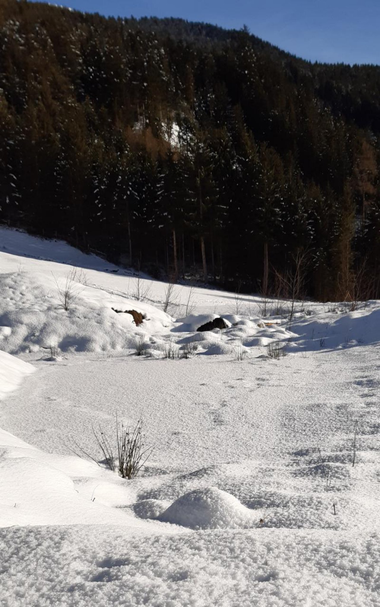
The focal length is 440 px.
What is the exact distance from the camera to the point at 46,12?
63.4 metres

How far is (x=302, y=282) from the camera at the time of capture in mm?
25734

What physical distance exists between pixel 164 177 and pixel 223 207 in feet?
16.4

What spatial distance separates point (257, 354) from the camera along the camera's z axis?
7078mm

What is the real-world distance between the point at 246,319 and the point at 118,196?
2347cm

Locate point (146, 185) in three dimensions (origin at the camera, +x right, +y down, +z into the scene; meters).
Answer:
(-3.18, -8.67, 32.22)

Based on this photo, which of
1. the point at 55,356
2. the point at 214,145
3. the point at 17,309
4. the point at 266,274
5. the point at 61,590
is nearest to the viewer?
the point at 61,590

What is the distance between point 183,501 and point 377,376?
136 inches

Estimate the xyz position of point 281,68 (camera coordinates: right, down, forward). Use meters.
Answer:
(14.83, -38.19, 70.81)

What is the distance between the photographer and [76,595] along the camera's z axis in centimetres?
90

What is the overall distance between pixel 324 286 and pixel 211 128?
2884cm

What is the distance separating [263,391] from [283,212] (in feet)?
86.7

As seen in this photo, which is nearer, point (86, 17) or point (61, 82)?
point (61, 82)

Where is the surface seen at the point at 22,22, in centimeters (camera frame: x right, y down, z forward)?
(-2185, -3678, 5712)

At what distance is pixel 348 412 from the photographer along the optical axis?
11.6 feet

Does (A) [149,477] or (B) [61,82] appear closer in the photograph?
(A) [149,477]

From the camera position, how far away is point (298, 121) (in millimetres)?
51469

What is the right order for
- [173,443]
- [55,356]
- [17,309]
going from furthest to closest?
[17,309] → [55,356] → [173,443]

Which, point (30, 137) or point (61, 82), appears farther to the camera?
point (61, 82)

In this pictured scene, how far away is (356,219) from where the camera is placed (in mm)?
41500

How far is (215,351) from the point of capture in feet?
23.9

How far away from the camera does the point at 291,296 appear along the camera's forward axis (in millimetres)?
22328

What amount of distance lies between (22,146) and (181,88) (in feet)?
105
